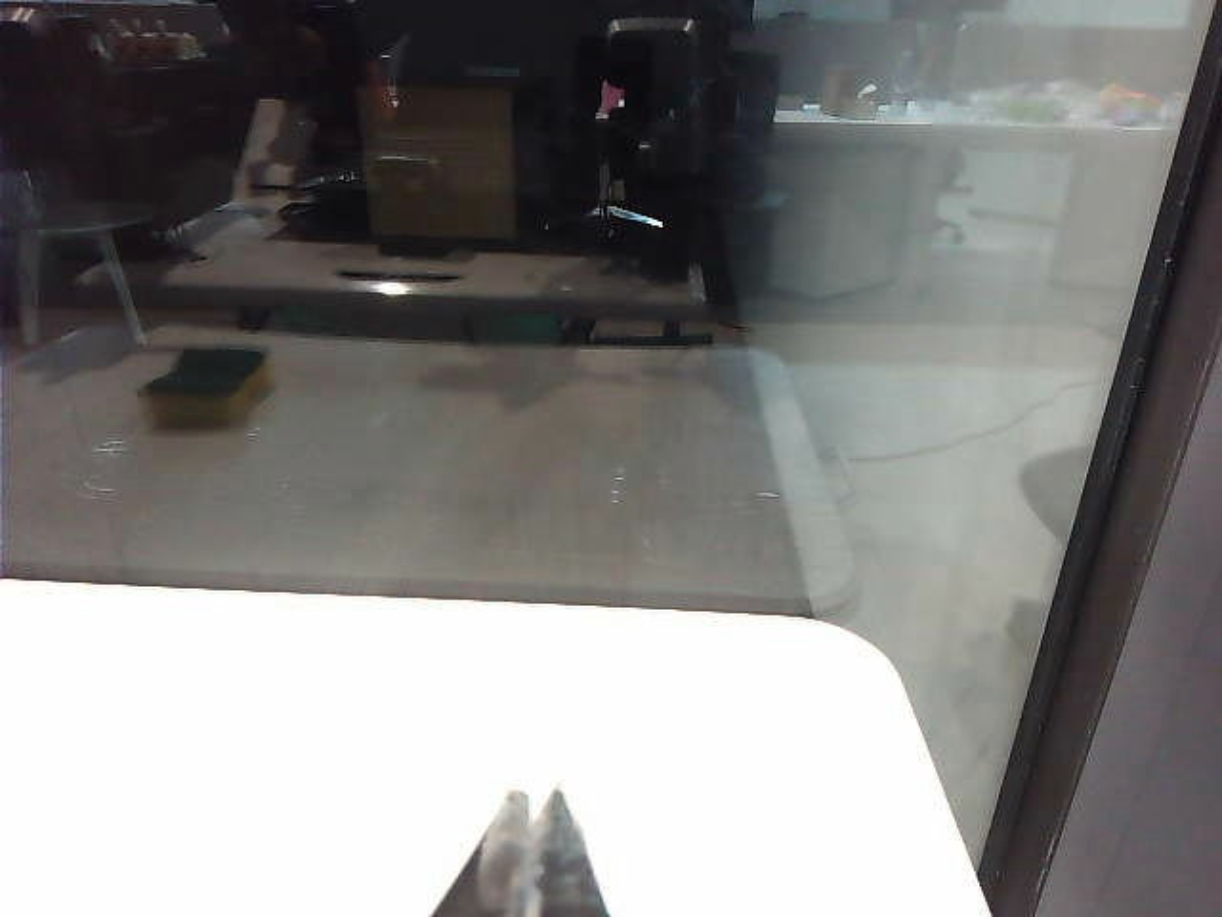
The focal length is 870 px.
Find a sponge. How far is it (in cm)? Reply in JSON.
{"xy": [214, 386], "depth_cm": 44.8}
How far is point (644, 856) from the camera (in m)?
0.337
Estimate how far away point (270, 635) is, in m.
0.455
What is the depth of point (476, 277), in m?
0.420
